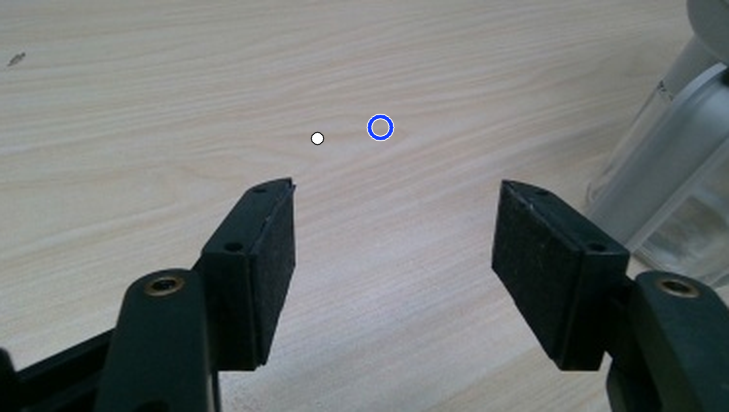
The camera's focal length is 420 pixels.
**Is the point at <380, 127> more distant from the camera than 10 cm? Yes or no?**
Yes.

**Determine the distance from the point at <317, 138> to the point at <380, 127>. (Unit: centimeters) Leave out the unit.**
3.8

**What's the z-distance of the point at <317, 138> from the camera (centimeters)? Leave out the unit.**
23.1

